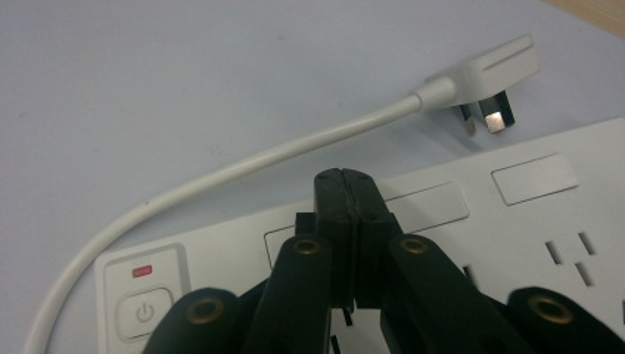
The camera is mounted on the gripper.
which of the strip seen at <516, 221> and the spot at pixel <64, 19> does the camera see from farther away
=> The spot at pixel <64, 19>.
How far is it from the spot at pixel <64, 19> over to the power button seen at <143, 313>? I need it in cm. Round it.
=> 19 centimetres.
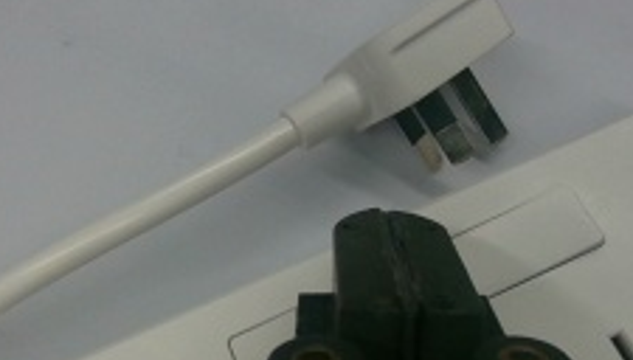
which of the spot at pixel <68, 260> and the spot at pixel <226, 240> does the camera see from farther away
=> The spot at pixel <226, 240>.
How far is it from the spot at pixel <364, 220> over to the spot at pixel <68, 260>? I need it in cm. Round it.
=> 7 centimetres.
